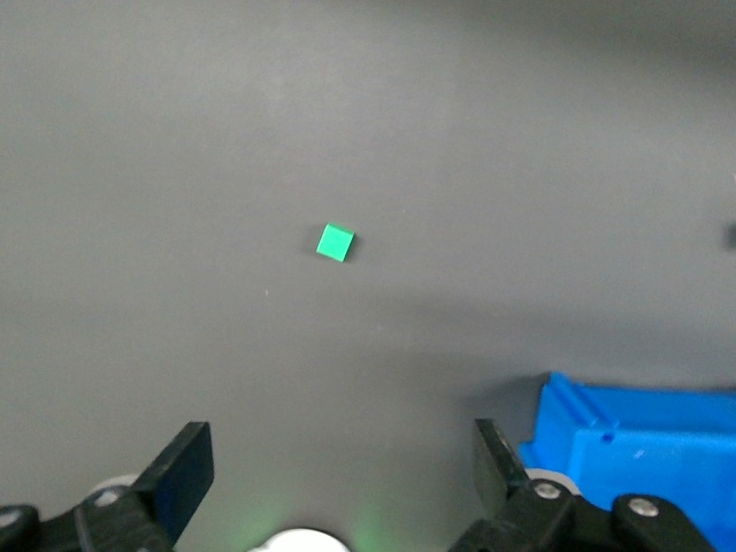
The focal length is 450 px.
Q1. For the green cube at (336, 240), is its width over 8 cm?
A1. no

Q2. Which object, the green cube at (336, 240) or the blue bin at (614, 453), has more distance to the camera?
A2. the blue bin

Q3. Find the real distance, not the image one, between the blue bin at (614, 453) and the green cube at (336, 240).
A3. approximately 50.5 cm

